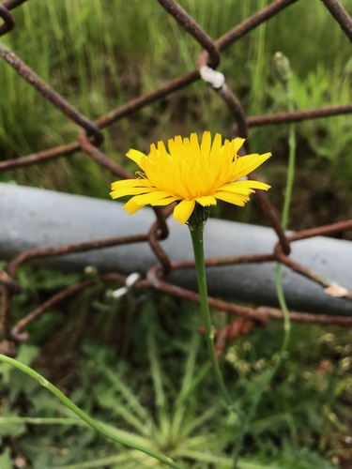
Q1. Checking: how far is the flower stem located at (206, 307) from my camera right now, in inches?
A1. It's 7.4 in away.

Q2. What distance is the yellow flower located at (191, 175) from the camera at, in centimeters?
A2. I'd say 16.8 cm.

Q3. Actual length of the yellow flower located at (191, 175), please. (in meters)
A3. Best guess, 0.034 m.

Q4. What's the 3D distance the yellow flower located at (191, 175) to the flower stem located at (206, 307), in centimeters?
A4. It comes to 3.6 cm.

